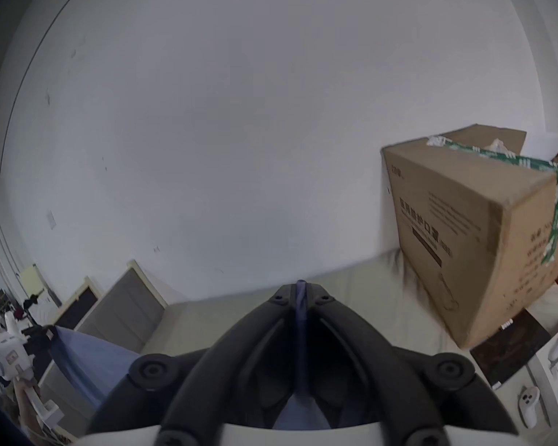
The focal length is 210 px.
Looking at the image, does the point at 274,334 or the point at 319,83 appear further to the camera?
the point at 319,83

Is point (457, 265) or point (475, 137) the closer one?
point (457, 265)

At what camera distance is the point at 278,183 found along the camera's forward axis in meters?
0.830

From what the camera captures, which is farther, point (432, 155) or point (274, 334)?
point (432, 155)

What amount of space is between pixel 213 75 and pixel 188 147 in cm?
31.8

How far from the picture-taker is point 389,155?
66.7 cm

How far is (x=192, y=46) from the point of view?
0.592 metres

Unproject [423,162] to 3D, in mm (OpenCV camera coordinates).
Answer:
(394, -158, 453)

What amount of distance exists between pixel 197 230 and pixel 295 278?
1.784 ft

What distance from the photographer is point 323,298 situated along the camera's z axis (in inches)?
3.74

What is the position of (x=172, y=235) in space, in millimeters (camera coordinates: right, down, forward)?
(-559, 77, 1006)

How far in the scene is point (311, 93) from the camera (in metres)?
0.655

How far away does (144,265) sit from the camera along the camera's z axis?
113.5cm

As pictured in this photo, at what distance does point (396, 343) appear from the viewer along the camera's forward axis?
52.0 cm

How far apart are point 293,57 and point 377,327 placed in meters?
1.021

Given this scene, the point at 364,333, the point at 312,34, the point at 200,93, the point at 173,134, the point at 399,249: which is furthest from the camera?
the point at 399,249

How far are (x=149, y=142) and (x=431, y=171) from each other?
1090 mm

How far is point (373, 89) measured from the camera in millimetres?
611

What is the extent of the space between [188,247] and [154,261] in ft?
1.007

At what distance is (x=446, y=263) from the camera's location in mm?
439

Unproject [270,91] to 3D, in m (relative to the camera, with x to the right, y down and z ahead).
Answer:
(-0.041, -0.488, 0.666)

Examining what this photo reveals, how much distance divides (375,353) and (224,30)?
0.969 meters

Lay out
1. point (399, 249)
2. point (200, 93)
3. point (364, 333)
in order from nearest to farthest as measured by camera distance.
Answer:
point (364, 333)
point (200, 93)
point (399, 249)
